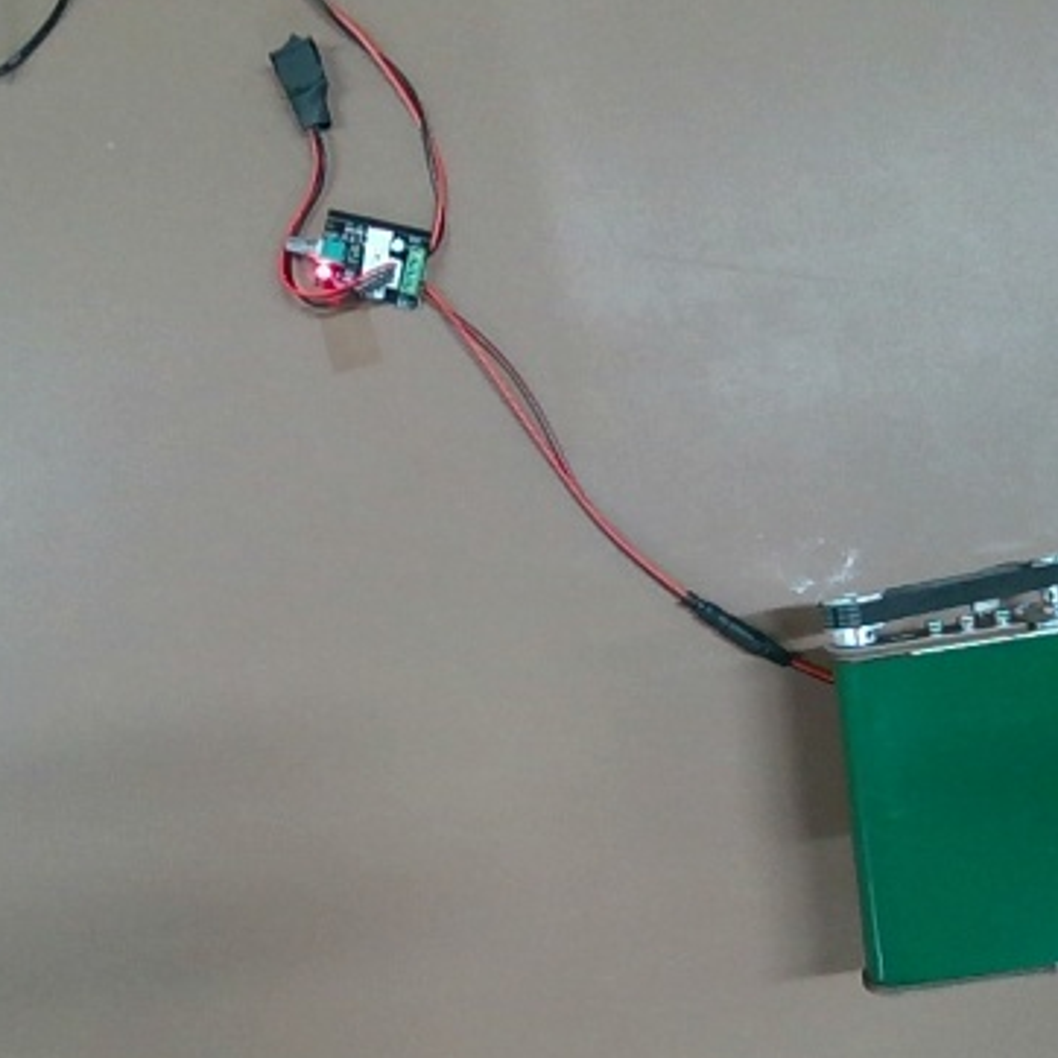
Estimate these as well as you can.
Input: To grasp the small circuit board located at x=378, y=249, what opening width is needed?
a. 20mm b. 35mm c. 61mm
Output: b
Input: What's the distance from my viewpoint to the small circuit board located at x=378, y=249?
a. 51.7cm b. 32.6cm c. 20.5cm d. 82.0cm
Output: a
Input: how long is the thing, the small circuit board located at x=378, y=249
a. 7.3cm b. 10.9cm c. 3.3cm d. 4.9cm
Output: d
